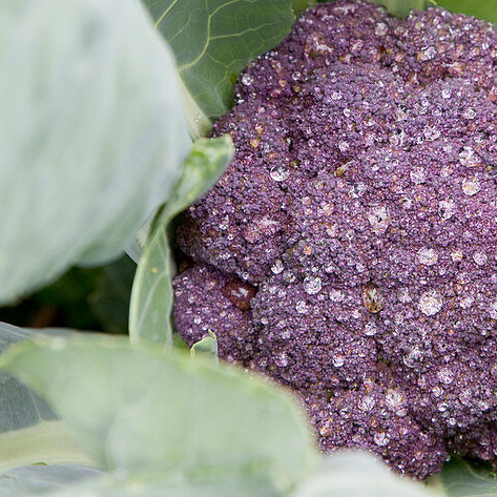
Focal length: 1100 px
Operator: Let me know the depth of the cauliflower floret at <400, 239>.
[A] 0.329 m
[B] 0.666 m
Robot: [A] 0.329 m
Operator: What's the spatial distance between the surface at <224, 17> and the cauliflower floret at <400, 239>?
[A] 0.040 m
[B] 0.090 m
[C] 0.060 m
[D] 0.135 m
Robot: [B] 0.090 m
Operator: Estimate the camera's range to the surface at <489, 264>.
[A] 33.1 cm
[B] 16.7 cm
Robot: [A] 33.1 cm
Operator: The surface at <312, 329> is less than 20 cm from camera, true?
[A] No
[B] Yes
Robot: [A] No
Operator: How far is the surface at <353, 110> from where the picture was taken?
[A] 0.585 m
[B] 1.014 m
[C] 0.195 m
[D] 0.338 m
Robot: [D] 0.338 m
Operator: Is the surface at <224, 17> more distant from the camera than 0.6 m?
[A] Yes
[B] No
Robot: [B] No
